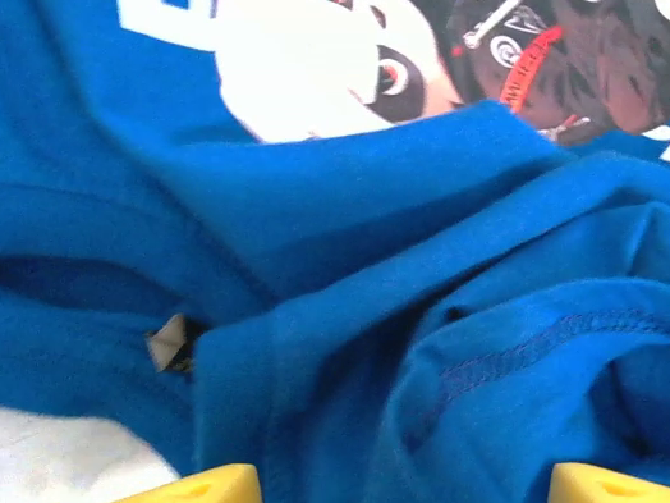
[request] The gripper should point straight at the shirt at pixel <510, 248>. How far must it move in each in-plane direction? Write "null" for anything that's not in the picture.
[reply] 1.0 in to the right; 1.2 in up.
